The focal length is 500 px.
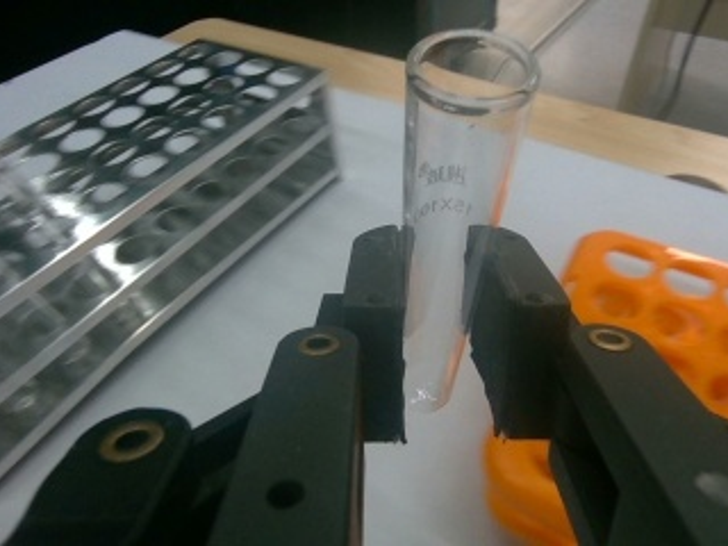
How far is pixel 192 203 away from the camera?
0.249 meters

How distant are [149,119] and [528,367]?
23.4cm

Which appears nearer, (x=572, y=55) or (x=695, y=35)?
(x=695, y=35)

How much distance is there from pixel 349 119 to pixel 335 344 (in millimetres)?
324

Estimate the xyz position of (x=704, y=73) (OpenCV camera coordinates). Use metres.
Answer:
(1.248, -0.731, 1.714)

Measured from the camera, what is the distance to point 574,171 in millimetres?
308

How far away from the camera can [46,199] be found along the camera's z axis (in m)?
0.212

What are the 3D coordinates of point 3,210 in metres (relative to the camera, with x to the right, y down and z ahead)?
(-0.145, -0.025, 0.210)

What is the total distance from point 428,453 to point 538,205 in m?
0.166

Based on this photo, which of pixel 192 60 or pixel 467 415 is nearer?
pixel 467 415

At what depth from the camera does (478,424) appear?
0.669 ft

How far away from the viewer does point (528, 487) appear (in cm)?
14.1

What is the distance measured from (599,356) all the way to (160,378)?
0.214m

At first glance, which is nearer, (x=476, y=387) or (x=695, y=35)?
(x=476, y=387)

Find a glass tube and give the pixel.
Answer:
[458,214]

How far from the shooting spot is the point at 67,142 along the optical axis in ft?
0.791

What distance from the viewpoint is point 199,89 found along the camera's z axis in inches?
10.46

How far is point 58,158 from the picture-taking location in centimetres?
23.3
